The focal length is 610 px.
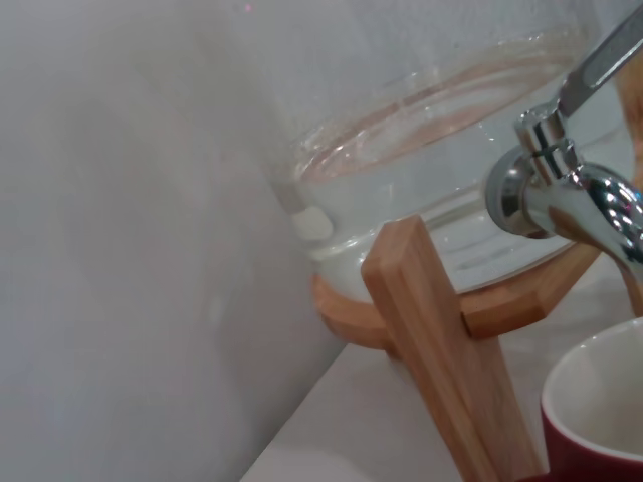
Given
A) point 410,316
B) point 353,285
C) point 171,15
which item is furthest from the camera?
point 171,15

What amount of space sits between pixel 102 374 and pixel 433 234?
18.7 cm

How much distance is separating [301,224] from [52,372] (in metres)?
0.143

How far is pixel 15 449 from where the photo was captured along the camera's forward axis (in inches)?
10.98

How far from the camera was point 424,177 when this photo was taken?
0.213 meters

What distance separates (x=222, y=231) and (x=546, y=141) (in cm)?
23.3

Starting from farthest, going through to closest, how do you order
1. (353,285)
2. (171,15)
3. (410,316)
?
(171,15), (353,285), (410,316)

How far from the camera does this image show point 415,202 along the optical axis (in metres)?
0.219

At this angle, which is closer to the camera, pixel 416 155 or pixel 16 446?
pixel 416 155

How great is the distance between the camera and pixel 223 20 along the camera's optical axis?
37.5 cm

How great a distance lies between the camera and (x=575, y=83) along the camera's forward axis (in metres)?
0.179

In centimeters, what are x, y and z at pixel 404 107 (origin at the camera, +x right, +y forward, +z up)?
(4.1, 27.8, 6.2)

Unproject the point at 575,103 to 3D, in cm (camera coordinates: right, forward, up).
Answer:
(7.6, 17.9, 4.1)

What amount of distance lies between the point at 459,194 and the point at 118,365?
0.200m

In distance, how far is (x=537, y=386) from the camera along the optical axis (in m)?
0.317

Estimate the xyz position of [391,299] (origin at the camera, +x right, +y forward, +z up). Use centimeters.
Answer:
(2.4, 18.9, -1.7)

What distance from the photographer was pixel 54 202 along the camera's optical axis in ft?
0.981

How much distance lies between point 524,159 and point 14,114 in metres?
0.229

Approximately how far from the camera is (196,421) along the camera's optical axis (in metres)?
0.351

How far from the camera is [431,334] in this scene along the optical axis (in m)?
0.197

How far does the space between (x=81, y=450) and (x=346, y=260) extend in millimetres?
167

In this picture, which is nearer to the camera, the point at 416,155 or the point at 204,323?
the point at 416,155

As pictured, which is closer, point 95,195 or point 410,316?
point 410,316
